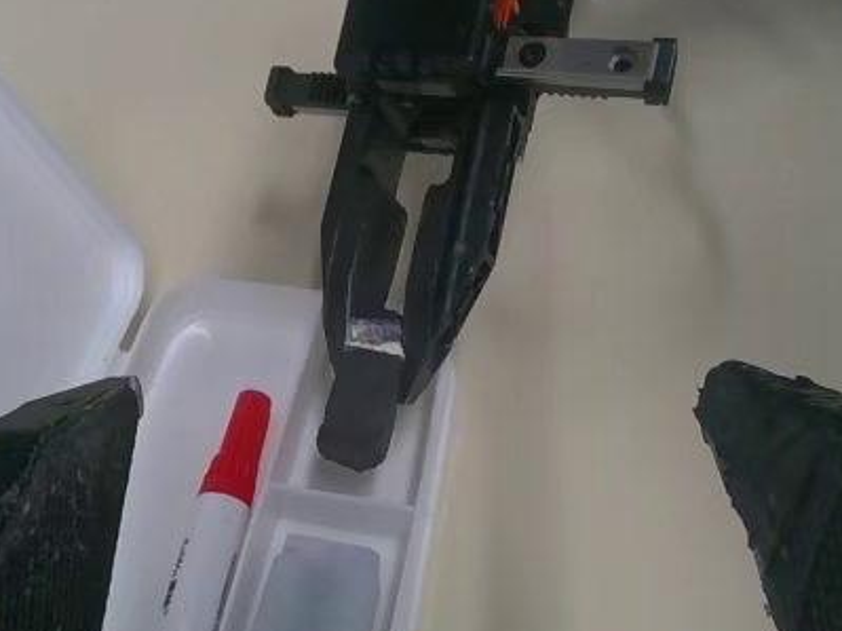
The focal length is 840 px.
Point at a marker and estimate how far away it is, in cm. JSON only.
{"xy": [201, 577], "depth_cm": 19.6}
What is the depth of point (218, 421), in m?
0.227
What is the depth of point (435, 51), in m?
0.175
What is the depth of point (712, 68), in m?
0.308
